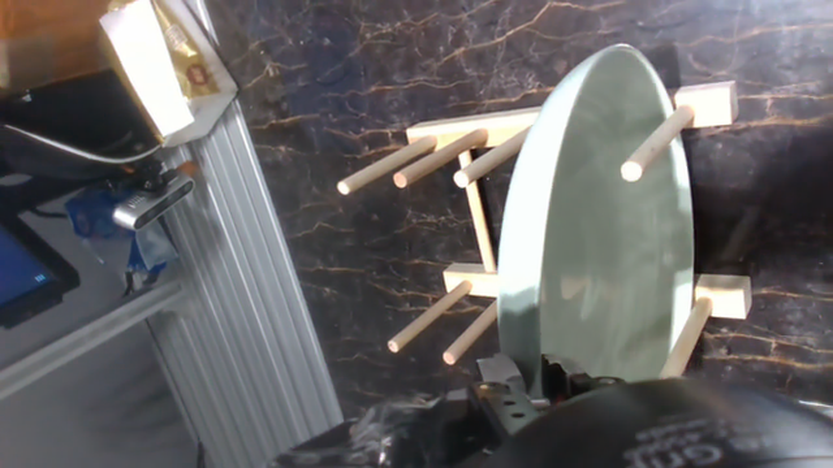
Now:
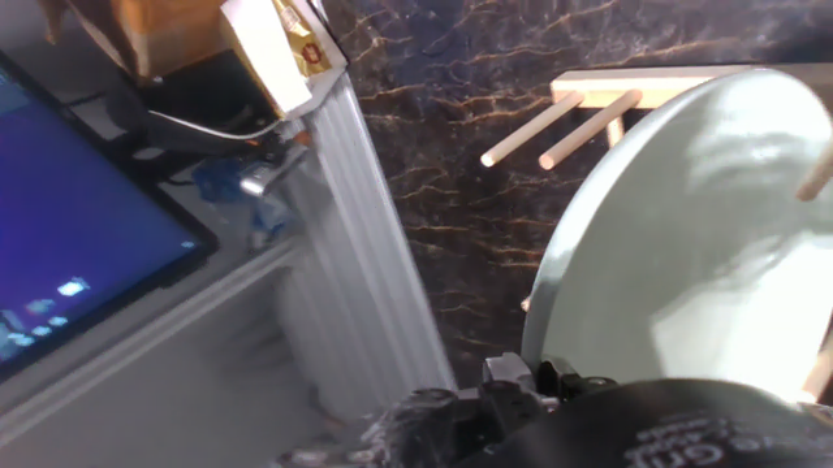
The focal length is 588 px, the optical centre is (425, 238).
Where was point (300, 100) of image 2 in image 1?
[181, 124]
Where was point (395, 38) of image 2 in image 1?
[288, 64]
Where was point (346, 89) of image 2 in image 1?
[237, 117]
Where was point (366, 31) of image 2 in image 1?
[259, 56]
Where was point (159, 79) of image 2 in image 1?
[27, 97]
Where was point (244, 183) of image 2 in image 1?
[116, 214]
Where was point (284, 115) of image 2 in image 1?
[164, 139]
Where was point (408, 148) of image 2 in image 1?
[301, 182]
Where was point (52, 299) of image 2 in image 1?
out of view
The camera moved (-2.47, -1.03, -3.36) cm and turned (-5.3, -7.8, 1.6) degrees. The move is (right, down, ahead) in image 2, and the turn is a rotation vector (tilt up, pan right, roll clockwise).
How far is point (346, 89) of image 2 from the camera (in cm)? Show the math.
Same point in image 1: (237, 117)
Lens distortion: small
Without the rotation = (237, 117) rotated by (5.3, 7.8, -1.6) degrees = (315, 68)
Parallax in x = 315 − 346 = -31 px
Pixels from centre = 315 − 425 = -110 px
Depth = (focal length × move right − pixels from centre × move ahead) / parallax = (588 × (-2.47) − (-110) × (-3.36)) / (-31) = (-1452.36 − 369.6) / (-31) = -1821.96 / (-31) = 58.8 cm
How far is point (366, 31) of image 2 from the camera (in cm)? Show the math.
Same point in image 1: (259, 56)
Lens distortion: small
Without the rotation = (259, 56) rotated by (5.3, 7.8, -1.6) degrees = (333, 5)
Parallax in x = 333 − 366 = -33 px
Pixels from centre = 333 − 425 = -92 px
Depth = (focal length × move right − pixels from centre × move ahead) / parallax = (588 × (-2.47) − (-92) × (-3.36)) / (-33) = (-1452.36 − 309.12) / (-33) = -1761.48 / (-33) = 53.4 cm
